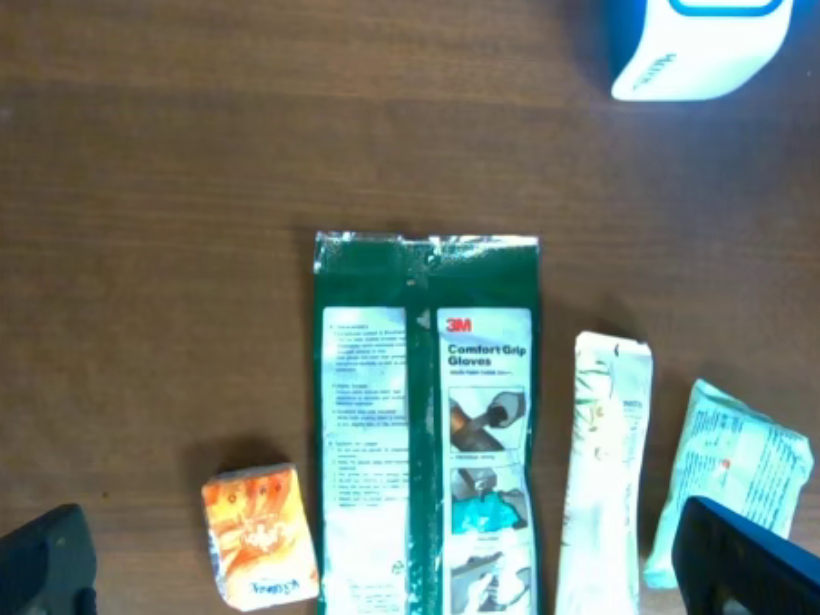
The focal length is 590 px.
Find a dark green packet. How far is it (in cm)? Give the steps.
Position in the image: (425, 303)
Edges: (319, 442), (533, 440)
Span in pixels = sqrt((533 - 319)^2 + (442 - 440)^2) = 214 px
True span ≈ 13.0 cm
Depth = focal length * true span / span in pixels = 590 * 13.0 / 214 = 35.8 cm
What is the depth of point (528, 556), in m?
0.352
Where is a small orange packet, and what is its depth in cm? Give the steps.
Position in the image: (254, 512)
Edges: (245, 471), (272, 604)
Span in pixels = sqrt((272 - 245)^2 + (604 - 471)^2) = 136 px
True span ≈ 7.6 cm
Depth = focal length * true span / span in pixels = 590 * 7.6 / 136 = 33.0 cm
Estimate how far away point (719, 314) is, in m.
0.394
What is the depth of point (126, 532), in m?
0.346
